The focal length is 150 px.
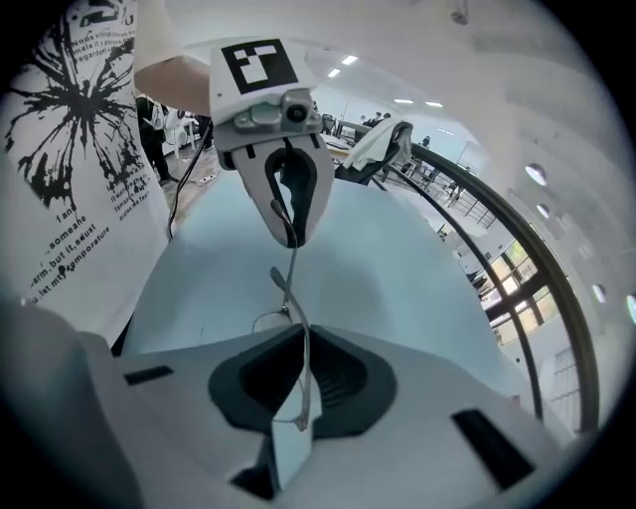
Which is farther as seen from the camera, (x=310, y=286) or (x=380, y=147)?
(x=380, y=147)

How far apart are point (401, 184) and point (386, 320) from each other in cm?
452.2

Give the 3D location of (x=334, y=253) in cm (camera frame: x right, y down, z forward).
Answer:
(4.7, 0.0, 31.0)

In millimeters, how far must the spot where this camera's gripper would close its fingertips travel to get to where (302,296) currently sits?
128

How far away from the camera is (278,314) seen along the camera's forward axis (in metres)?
0.205

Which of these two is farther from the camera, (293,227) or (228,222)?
(228,222)

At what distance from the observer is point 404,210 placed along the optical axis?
57.0 centimetres

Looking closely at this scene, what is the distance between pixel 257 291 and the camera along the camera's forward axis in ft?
0.722

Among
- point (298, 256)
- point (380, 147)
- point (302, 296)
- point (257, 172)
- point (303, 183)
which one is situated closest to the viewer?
point (257, 172)

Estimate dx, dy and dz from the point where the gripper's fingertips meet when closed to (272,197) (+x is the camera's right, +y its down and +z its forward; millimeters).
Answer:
(-29, -104, 24)

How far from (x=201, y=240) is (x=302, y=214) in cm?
23.4

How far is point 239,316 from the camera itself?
0.190 m

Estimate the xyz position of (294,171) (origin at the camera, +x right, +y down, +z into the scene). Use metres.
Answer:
(-0.019, -0.091, 0.155)

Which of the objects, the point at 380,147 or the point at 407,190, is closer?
the point at 380,147

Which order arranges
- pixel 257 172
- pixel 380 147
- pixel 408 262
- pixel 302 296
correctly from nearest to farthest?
pixel 257 172 < pixel 302 296 < pixel 408 262 < pixel 380 147

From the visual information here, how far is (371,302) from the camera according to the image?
25.1 cm

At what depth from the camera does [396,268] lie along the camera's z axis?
1.051 feet

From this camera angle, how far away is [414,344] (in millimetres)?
208

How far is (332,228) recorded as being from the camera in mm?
365

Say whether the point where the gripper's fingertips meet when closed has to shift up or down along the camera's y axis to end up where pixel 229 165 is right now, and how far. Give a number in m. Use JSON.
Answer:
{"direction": "up", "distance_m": 0.145}

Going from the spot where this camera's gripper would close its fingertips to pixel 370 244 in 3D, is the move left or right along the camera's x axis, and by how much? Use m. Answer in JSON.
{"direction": "right", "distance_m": 0.152}

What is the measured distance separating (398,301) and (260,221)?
336 millimetres

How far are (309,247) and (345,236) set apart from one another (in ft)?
0.337

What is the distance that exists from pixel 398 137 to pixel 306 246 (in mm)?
877

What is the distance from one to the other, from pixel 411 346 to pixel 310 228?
26.1 centimetres

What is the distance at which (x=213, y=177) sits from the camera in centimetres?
172.0

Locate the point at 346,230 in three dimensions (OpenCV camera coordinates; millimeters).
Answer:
(87, -58, 373)
